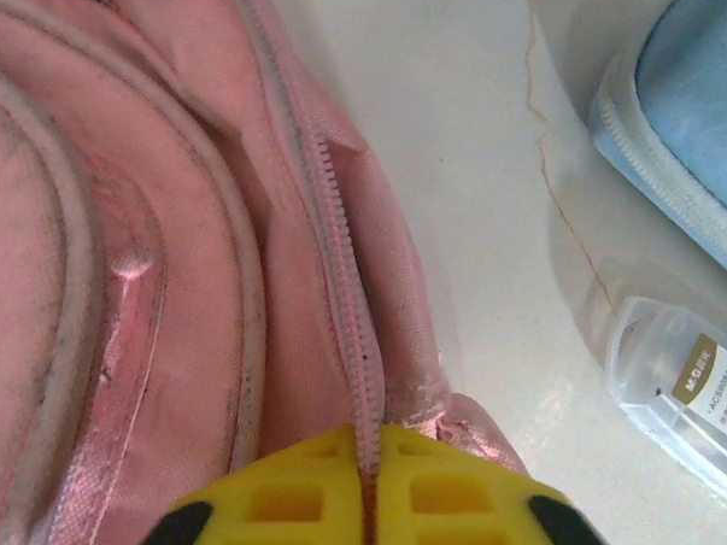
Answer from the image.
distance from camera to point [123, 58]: 13cm
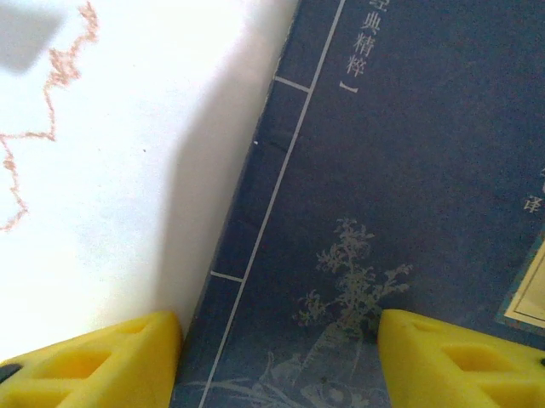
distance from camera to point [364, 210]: 8cm
